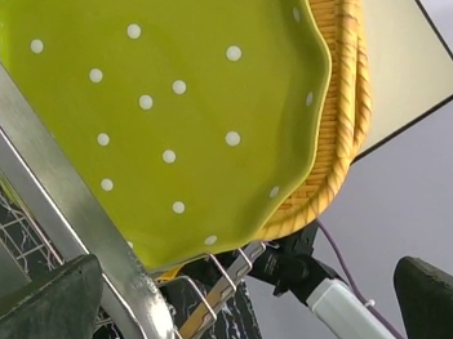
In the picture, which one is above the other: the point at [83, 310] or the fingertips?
the fingertips
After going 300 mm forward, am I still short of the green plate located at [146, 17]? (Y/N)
N
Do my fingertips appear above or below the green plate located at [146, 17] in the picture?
below
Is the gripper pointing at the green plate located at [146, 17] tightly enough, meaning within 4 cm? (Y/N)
N
